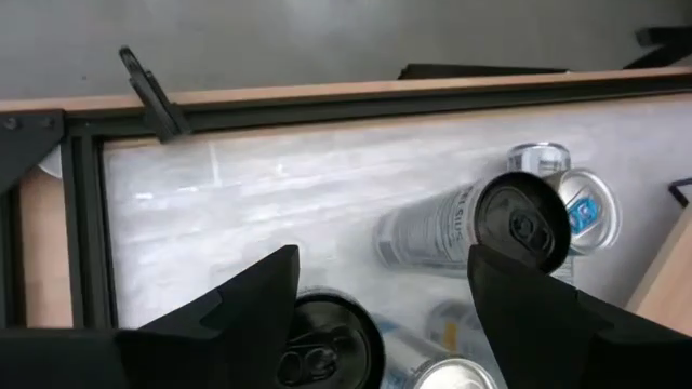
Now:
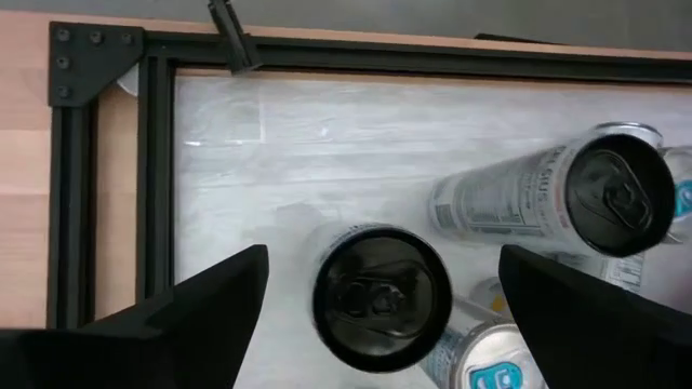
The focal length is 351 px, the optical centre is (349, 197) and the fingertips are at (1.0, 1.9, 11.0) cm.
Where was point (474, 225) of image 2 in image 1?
[412, 260]
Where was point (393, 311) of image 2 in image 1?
[329, 373]
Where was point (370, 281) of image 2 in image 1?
[304, 348]
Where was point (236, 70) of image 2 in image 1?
[165, 140]
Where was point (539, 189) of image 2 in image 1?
[455, 229]
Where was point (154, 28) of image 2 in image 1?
[75, 107]
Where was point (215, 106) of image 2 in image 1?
[151, 173]
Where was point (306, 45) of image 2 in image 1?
[235, 107]
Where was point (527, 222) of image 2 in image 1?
[452, 258]
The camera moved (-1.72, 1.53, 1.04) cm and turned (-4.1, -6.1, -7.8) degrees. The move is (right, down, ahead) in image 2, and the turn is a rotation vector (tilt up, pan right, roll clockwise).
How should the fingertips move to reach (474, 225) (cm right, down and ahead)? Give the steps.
Match in image 1: (412, 260)
Lens distortion: small
With the camera's turn undone = (412, 260) rotated by (4.1, 6.1, 7.8) degrees = (443, 246)
Disparity in x = 443 − 474 = -31 px
Pixels from centre = 443 − 349 = 94 px
Depth = (focal length × move right − pixels from centre × move ahead) / disparity = (351 × (-1.72) − 94 × 1.04) / (-31) = (-603.72 − 97.76) / (-31) = -701.48 / (-31) = 22.6 cm
Right of the camera = (x − centre x) × depth / focal length = (474 − 349) × 22.6 / 351 = 8.0 cm
Down from the camera = (y − centre y) × depth / focal length = (225 − 197) × 22.6 / 351 = 1.8 cm
Offset = (right, down, depth) − fingertips = (8.0, 1.8, 22.6) − (1.0, 1.9, 11.0) = (7.0, -0.1, 11.6) cm
Would the fingertips close on that exact spot? no
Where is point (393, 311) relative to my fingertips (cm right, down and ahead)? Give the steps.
Match in image 1: (329, 373)
Lens distortion: small
With the camera's turn undone = (329, 373) rotated by (4.1, 6.1, 7.8) degrees = (345, 340)
Disparity in x = 345 − 393 = -48 px
Pixels from centre = 345 − 349 = -4 px
Depth = (focal length × move right − pixels from centre × move ahead) / disparity = (351 × (-1.72) − (-4) × 1.04) / (-48) = (-603.72 − (-4.16)) / (-48) = -599.56 / (-48) = 12.5 cm
Right of the camera = (x − centre x) × depth / focal length = (393 − 349) × 12.5 / 351 = 1.6 cm
Down from the camera = (y − centre y) × depth / focal length = (311 − 197) × 12.5 / 351 = 4.1 cm
Offset = (right, down, depth) − fingertips = (1.6, 4.1, 12.5) − (1.0, 1.9, 11.0) = (0.6, 2.2, 1.5) cm
Would the fingertips close on that exact spot? no
